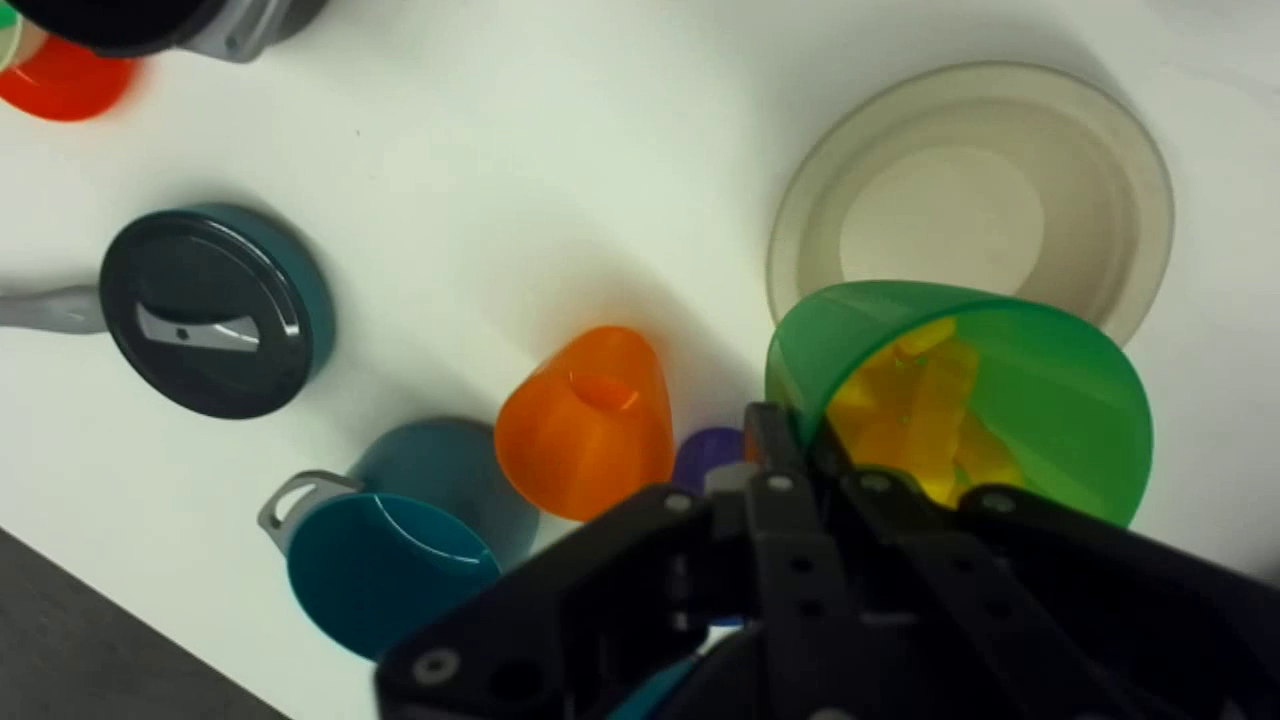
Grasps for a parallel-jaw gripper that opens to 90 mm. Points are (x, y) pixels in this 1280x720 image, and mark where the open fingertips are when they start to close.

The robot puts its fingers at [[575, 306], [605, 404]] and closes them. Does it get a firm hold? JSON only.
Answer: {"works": true}

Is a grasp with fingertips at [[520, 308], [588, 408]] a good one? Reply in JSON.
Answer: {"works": true}

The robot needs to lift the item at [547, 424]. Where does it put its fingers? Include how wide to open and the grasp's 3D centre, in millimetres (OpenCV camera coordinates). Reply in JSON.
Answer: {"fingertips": [[522, 347], [613, 502]], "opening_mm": 90, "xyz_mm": [-34, 31, 345]}

